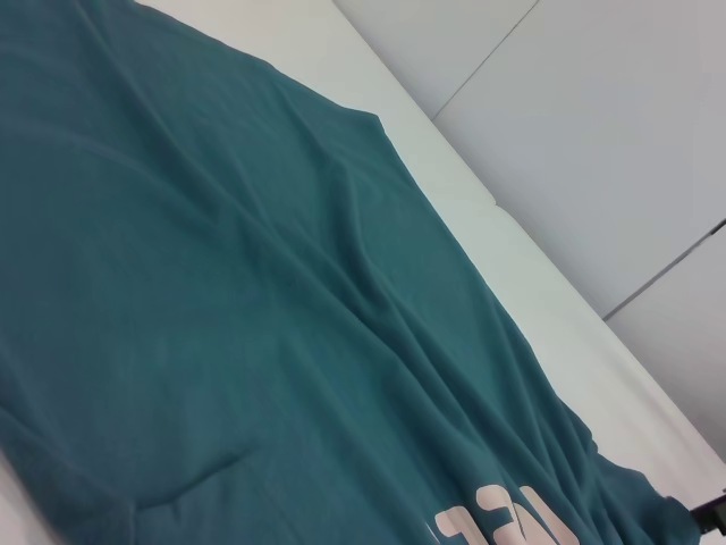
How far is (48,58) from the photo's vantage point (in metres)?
0.40

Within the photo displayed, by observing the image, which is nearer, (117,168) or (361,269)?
(117,168)

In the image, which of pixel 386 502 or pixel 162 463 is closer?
pixel 162 463

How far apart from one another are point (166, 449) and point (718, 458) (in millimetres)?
732

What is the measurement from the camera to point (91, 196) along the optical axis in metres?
0.33

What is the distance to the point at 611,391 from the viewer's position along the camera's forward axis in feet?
2.25

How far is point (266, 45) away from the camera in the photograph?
708 mm

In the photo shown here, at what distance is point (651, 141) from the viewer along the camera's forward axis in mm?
865

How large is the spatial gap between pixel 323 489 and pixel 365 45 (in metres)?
0.88

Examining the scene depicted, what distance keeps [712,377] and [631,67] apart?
1.297ft

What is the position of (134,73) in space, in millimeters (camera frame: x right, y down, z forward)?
(-144, -133, 455)

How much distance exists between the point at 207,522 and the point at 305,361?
0.12 metres

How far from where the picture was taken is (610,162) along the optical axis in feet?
2.94

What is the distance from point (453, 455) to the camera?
36.6cm

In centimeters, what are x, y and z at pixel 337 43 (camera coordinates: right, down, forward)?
(-2.5, -31.8, 94.2)

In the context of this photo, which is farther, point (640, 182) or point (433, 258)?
point (640, 182)

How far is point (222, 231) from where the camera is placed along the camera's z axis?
1.226 ft
